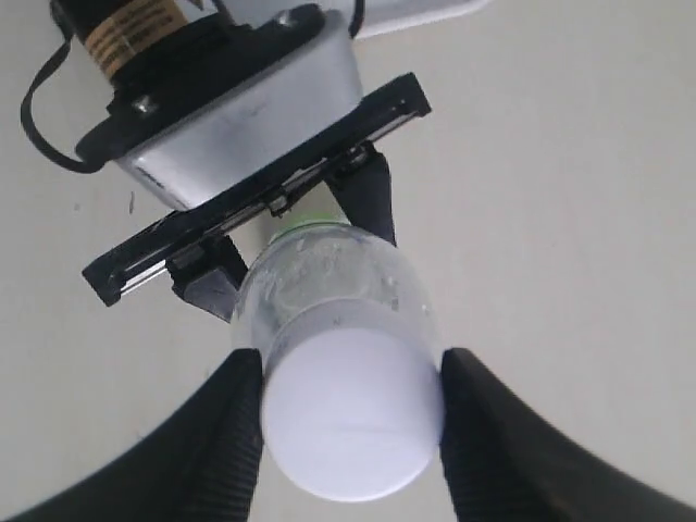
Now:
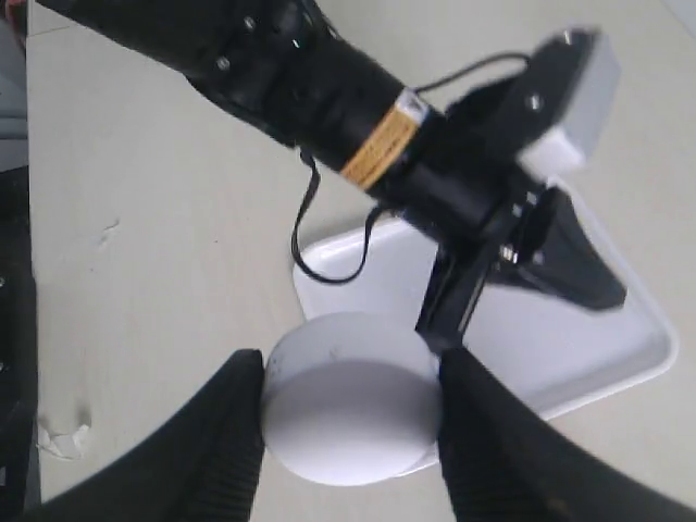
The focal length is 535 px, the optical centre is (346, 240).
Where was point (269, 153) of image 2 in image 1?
out of view
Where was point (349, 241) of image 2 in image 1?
out of view
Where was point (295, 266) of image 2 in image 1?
out of view
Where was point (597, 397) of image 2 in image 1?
[396, 30]
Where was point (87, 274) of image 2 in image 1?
out of view
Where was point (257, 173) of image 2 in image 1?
out of view
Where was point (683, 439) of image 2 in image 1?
[473, 87]
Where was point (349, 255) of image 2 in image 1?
out of view
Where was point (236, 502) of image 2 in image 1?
on the gripper
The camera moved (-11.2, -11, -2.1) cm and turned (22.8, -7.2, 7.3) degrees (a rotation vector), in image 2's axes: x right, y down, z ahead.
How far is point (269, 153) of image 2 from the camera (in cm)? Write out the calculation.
In image 1: out of view, so can't triangulate
Depth by eye ≈ 52.0 cm
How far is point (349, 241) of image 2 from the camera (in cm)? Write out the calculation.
In image 1: out of view, so can't triangulate
Depth by eye ≈ 46.4 cm
